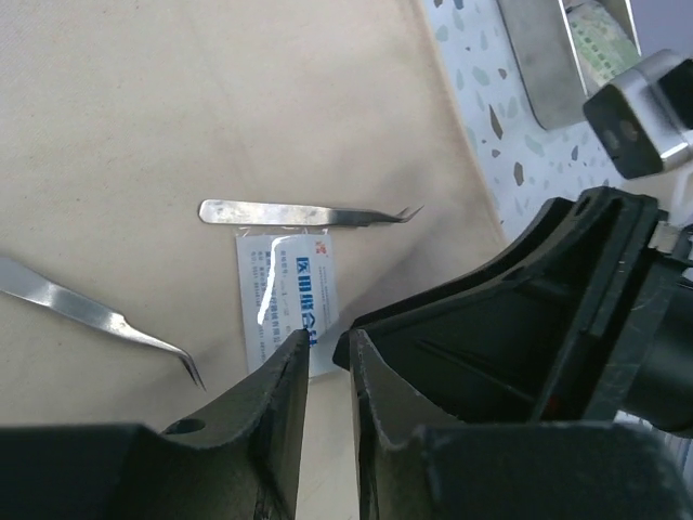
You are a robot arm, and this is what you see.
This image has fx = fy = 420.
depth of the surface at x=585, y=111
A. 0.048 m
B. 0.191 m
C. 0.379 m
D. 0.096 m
B
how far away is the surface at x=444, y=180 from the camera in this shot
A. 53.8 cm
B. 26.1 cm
B
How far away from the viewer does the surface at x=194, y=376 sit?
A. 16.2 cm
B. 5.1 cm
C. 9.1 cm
A
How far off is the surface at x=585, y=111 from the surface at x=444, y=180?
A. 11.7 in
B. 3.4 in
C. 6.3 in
B
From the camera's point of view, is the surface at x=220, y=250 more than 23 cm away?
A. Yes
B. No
B
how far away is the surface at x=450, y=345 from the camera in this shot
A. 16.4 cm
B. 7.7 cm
A
